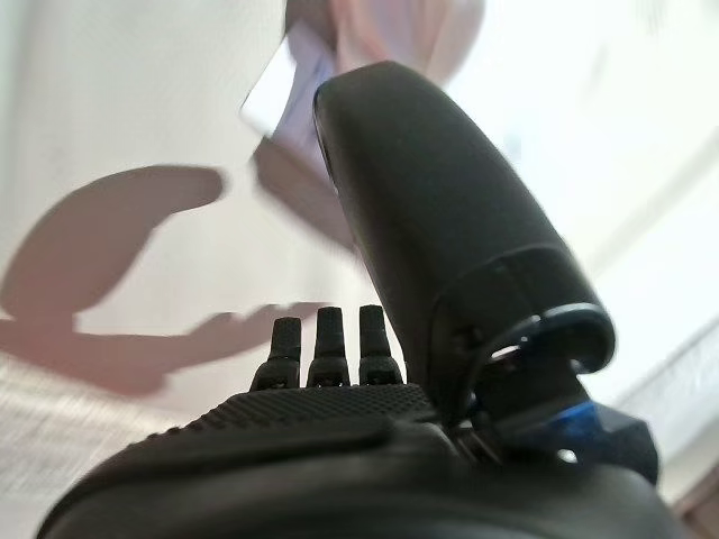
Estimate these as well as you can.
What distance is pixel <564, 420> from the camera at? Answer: 4.9 centimeters.
